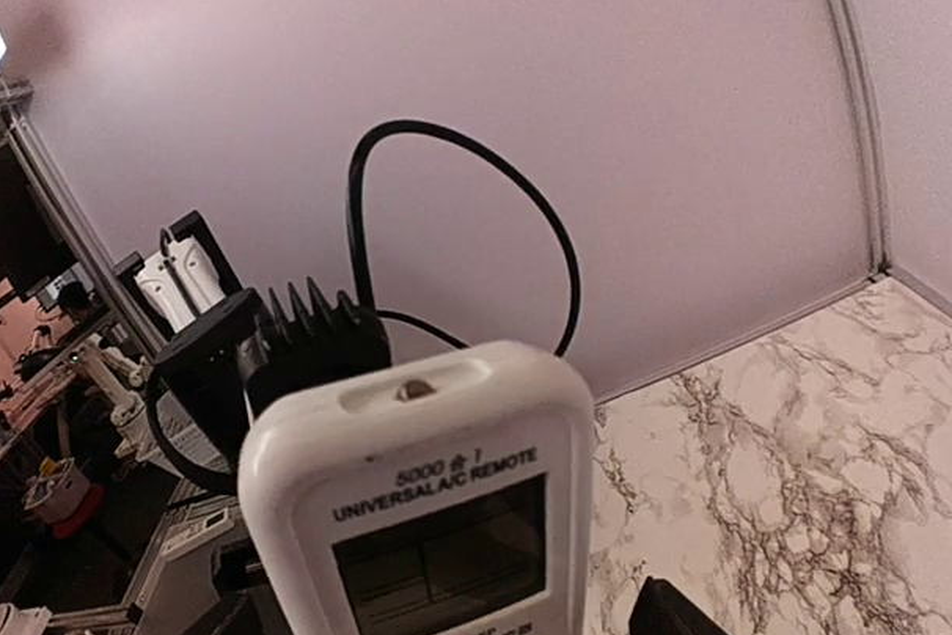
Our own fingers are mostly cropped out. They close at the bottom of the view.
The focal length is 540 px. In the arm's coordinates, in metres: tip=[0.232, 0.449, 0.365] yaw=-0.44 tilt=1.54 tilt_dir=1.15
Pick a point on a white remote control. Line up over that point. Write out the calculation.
White remote control: at (415, 495)
Where the gripper would land: (448, 617)
Gap right in the picture ≈ 0.011 m, ignoring height (the point only appears left of the landing spot because of the viewpoint)
Gap up in the picture ≈ -0.005 m, ignoring height (the point only appears above the landing spot because of the viewpoint)
Picture right, in the arm's axes = (cos(yaw), sin(yaw)) = (cos(-0.44), sin(-0.44)) = (0.905, -0.426)
Picture up, in the arm's axes = (-sin(yaw), cos(yaw)) = (0.426, 0.905)
Move = gap right * picture right + gap up * picture up = 0.011 * (0.905, -0.426) + (-0.005) * (0.426, 0.905) = (0.008, -0.009) m
Target = tip + move = (0.232, 0.449) + (0.008, -0.009) = (0.240, 0.440) m
Length of the move = sqrt(0.008^2 + (-0.009)^2) = 0.012 m
Lined up already (within 0.02 m)? 0.012 < 0.02, so yes
